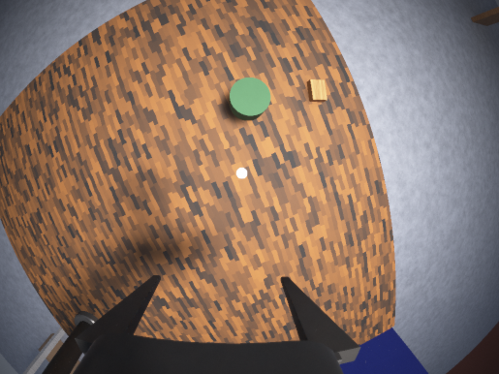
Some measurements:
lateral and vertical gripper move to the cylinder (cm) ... right: 3.4, up: 17.8
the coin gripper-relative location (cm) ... right: 2.5, up: 6.0, forward: 24.2
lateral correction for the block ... right
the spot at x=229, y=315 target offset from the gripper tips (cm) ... right: 0.1, down: 24.5, forward: 24.7
